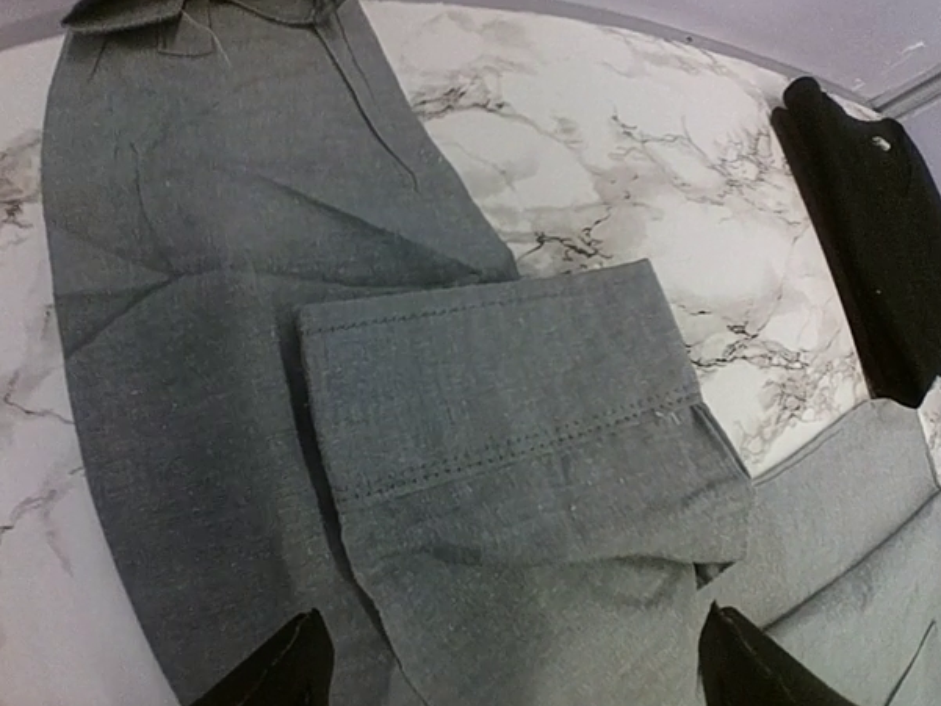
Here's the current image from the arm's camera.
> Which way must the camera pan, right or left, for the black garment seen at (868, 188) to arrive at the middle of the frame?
Right.
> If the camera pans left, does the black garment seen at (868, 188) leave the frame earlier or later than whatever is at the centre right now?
Earlier.
